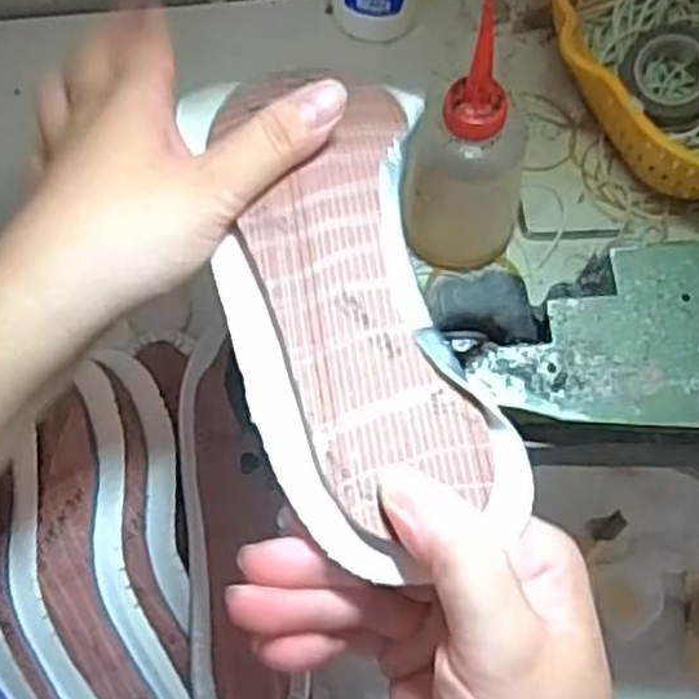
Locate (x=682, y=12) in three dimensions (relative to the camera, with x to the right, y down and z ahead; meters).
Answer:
(0.191, -0.193, 0.487)

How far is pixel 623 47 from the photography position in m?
0.481

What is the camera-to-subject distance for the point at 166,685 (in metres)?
0.399

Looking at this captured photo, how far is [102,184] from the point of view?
0.266 meters

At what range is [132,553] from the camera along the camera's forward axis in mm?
407

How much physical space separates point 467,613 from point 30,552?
250mm

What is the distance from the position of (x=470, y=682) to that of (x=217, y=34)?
0.462 meters

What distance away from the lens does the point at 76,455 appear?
417 mm

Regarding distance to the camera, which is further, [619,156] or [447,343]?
[619,156]

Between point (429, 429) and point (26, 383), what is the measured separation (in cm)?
12.2

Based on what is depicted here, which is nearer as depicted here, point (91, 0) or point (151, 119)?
point (151, 119)

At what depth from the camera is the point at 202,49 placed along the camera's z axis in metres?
0.567

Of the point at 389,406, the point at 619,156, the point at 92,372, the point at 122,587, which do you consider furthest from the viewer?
the point at 619,156

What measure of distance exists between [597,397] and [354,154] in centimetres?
11.9

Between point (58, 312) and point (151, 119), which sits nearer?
point (58, 312)

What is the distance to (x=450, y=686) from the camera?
23.5 cm

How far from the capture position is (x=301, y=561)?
251 mm

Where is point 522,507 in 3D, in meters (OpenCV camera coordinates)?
(0.052, 0.047, 0.259)

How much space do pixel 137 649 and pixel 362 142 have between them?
252 millimetres

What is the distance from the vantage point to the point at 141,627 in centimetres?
40.2

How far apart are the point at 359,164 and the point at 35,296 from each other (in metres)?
0.120

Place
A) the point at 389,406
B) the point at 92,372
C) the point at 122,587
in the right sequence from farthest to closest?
the point at 92,372, the point at 122,587, the point at 389,406

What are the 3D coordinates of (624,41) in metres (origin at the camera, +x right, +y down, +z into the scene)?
(0.155, -0.174, 0.482)
